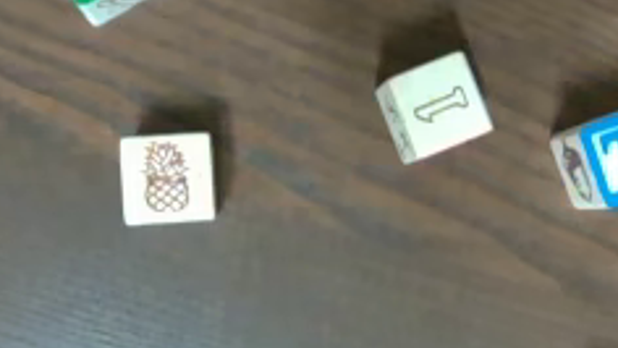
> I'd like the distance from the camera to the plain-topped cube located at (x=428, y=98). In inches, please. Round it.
12 inches
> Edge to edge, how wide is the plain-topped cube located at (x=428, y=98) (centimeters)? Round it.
3 centimeters
